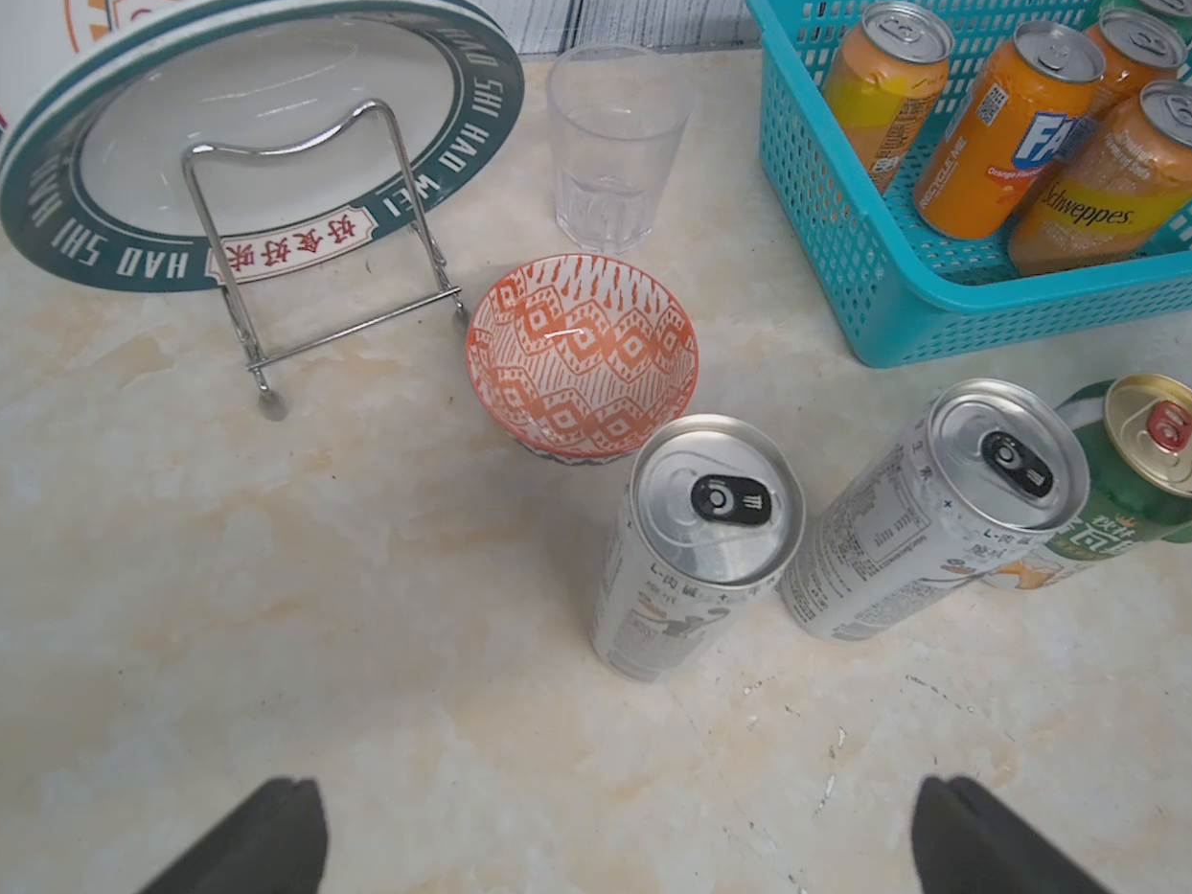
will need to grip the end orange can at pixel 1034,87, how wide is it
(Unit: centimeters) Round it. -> That'd be about 6 centimetres.
